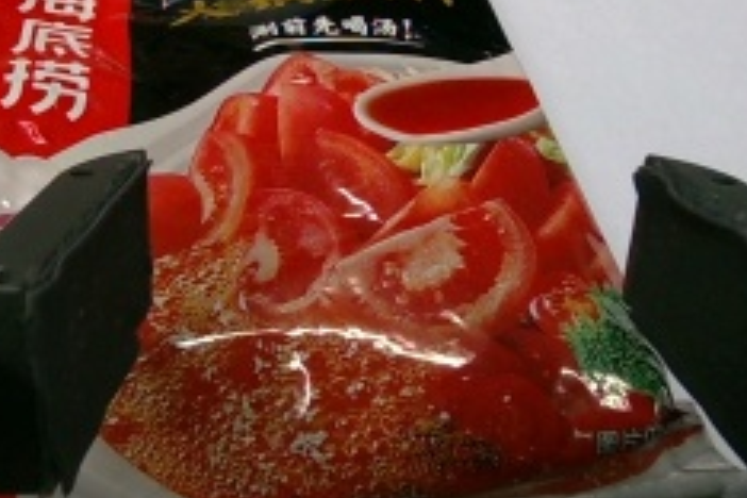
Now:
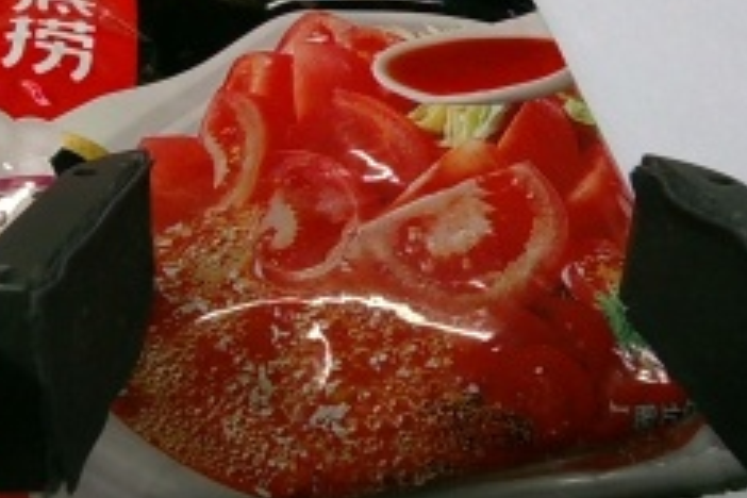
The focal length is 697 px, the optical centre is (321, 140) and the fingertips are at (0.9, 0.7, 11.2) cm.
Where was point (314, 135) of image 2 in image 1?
[297, 173]
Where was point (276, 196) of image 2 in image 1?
[260, 231]
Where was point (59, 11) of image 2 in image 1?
[55, 52]
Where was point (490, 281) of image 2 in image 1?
[462, 313]
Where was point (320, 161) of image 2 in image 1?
[303, 198]
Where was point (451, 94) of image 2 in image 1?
[428, 133]
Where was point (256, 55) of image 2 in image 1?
[244, 96]
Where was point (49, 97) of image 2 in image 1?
[45, 136]
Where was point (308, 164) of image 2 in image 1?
[291, 201]
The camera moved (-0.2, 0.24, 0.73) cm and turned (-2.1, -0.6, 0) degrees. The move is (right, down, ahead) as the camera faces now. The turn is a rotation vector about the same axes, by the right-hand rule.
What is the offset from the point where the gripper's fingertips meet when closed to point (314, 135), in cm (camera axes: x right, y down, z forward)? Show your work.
Match in image 1: (297, 173)
Lens distortion: small
Without the rotation = (297, 173) rotated by (2.1, 0.6, 0) degrees = (304, 147)
Shift in y = 147 - 135 = 12 px
Pixels from centre = 147 - 140 = 7 px
Depth = (focal length * move down - pixels from centre * move ahead) / shift = (697 * 0.24 - 7 * 0.73) / 12 = (167.28 - 5.11) / 12 = 162.17 / 12 = 13.5 cm
Right of the camera = (x - centre x) * depth / focal length = (314 - 321) * 13.5 / 697 = -0.1 cm
Down from the camera = (y - centre y) * depth / focal length = (135 - 140) * 13.5 / 697 = -0.1 cm
Offset = (right, down, depth) - fingertips = (-0.1, -0.1, 13.5) - (0.9, 0.7, 11.2) = (-1.0, -0.8, 2.3) cm
If I closed now, would that point be between the fingertips? no
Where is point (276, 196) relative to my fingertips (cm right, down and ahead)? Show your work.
Match in image 1: (260, 231)
Lens distortion: small
Without the rotation = (260, 231) rotated by (2.1, 0.6, 0) degrees = (268, 205)
Shift in y = 205 - 196 = 9 px, too small to triangulate
Depth by eye ≈ 11.8 cm
Right of the camera = (x - centre x) * depth / focal length = (276 - 321) * 11.8 / 697 = -0.8 cm
Down from the camera = (y - centre y) * depth / focal length = (196 - 140) * 11.8 / 697 = 0.9 cm
Offset = (right, down, depth) - fingertips = (-0.8, 0.9, 11.8) - (0.9, 0.7, 11.2) = (-1.7, 0.2, 0.6) cm
If I closed now, would that point be between the fingertips? yes
